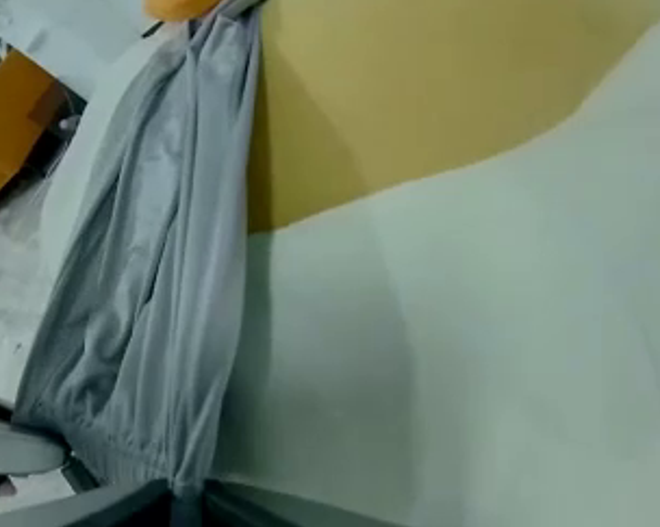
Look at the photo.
For this image, determine the depth of the spot at pixel [374, 254].
A) 5.2 inches B) 3.0 inches
=> A) 5.2 inches
From the camera, how far is the spot at pixel [352, 300]?
A) 5.0 inches B) 2.3 inches C) 11.0 inches
=> A) 5.0 inches
Tell me the distance between the camera and the spot at pixel [85, 90].
A) 45.6 inches B) 30.8 inches
=> A) 45.6 inches
The spot at pixel [85, 90] to the spot at pixel [357, 315], how far?
A) 37.1 inches B) 20.6 inches C) 66.6 inches
=> C) 66.6 inches
From this vantage point, how far off is the spot at pixel [5, 298]?
A) 33.7 inches B) 22.0 inches
=> A) 33.7 inches
Quick one: depth of the spot at pixel [357, 315]?
A) 8.5 inches B) 4.9 inches
=> B) 4.9 inches
which one closer to camera, the spot at pixel [3, 224] or the spot at pixel [344, 44]?
A) the spot at pixel [344, 44] B) the spot at pixel [3, 224]
=> A) the spot at pixel [344, 44]
